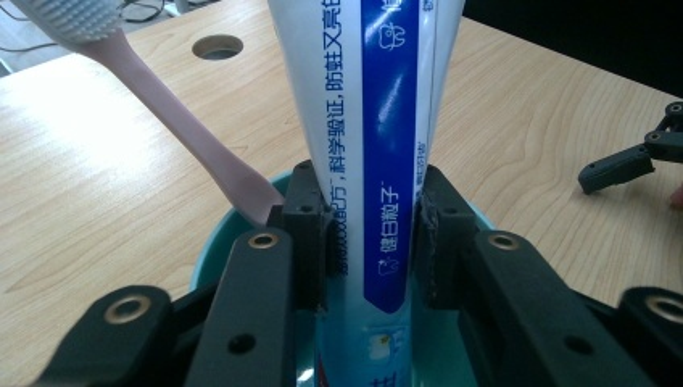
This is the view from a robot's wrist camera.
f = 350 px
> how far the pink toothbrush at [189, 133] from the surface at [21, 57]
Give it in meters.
1.747m
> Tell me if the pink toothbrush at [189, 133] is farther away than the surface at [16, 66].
no
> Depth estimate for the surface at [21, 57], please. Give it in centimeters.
129.2cm
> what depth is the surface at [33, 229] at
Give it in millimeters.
206mm
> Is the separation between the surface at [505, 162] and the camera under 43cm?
yes
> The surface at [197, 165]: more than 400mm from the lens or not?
no
